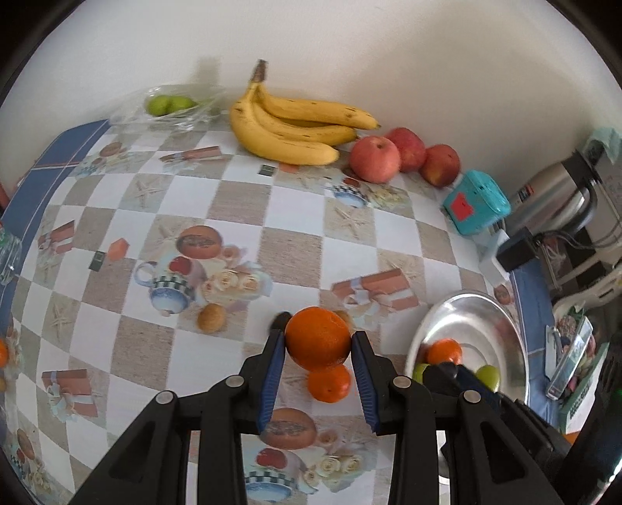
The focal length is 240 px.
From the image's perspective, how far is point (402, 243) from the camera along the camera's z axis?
0.935 ft

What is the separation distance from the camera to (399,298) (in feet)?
0.829

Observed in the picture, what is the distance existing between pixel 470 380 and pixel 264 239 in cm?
22.8

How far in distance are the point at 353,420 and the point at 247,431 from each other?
0.160 m

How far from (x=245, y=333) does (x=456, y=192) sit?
35.5 cm

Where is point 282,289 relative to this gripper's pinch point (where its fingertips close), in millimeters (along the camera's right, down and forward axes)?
(-31, -20, 97)

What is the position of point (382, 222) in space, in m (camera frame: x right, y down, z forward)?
(0.086, -0.066, 0.292)

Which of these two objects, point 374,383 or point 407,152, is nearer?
point 374,383

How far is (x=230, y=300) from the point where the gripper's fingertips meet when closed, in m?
0.113

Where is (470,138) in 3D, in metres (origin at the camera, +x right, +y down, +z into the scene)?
(0.312, -0.272, 0.348)

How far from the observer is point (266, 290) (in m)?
0.224

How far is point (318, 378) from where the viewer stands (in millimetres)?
176

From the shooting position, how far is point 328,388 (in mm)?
173

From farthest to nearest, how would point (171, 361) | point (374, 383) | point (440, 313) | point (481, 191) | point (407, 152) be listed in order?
1. point (407, 152)
2. point (481, 191)
3. point (440, 313)
4. point (171, 361)
5. point (374, 383)

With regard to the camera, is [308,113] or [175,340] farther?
[308,113]

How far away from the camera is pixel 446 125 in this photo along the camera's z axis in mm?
338

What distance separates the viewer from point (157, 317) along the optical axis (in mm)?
187

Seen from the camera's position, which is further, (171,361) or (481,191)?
(481,191)

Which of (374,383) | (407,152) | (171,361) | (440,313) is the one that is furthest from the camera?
(407,152)

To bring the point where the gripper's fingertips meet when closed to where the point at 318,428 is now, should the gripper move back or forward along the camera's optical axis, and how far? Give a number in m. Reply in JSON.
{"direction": "forward", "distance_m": 0.049}

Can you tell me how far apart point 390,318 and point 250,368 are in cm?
18.6

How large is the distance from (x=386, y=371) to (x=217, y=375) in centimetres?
15.5

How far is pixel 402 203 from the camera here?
320 millimetres

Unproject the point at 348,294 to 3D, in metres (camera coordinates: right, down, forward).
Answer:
(0.034, 0.022, 0.241)

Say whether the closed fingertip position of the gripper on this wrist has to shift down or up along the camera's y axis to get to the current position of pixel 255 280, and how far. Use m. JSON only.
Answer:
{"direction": "up", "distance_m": 0.028}

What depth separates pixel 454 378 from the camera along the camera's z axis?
0.414ft

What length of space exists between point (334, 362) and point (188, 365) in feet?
0.456
